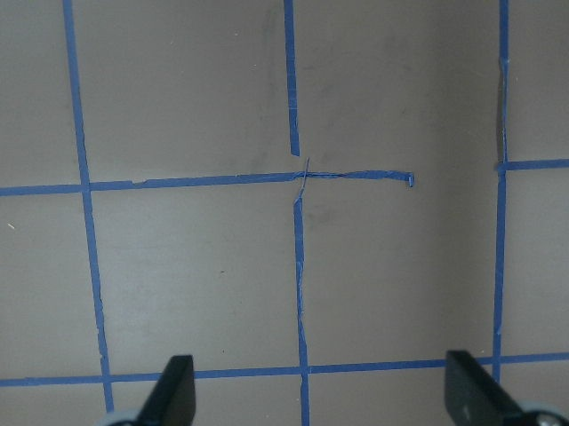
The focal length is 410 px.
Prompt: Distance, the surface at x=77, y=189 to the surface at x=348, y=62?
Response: That's roughly 34.3 centimetres.

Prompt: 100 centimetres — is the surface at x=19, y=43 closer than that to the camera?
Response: yep

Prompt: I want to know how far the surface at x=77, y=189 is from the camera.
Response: Somewhere near 48.0 centimetres.

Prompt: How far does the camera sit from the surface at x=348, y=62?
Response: It's about 46.1 centimetres away.

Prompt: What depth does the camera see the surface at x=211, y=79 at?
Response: The surface at x=211, y=79 sits about 46.4 centimetres away.

